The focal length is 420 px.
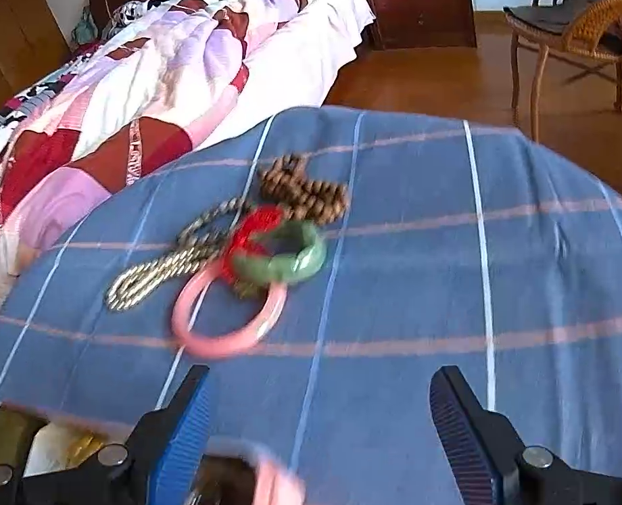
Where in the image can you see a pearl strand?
(156, 272)

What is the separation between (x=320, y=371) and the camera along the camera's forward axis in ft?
0.69

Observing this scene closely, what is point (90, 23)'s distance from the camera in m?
2.40

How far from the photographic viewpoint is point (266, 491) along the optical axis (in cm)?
13.3

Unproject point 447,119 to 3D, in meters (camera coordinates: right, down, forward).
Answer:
(0.111, -0.109, 0.314)

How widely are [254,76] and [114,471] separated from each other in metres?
1.03

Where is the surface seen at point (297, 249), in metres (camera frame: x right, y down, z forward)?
(-0.008, -0.002, 0.251)

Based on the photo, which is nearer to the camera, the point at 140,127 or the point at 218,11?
the point at 140,127

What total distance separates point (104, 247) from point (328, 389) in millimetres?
247

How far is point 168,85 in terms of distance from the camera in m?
0.77

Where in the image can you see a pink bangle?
[224,340]

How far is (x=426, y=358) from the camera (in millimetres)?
197

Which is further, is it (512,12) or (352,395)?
(512,12)

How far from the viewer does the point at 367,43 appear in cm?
188.6

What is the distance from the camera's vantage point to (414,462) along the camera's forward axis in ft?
0.54

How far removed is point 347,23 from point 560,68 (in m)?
0.93

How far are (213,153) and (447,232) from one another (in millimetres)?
235

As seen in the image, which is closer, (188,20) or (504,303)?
(504,303)

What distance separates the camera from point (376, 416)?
18.5cm
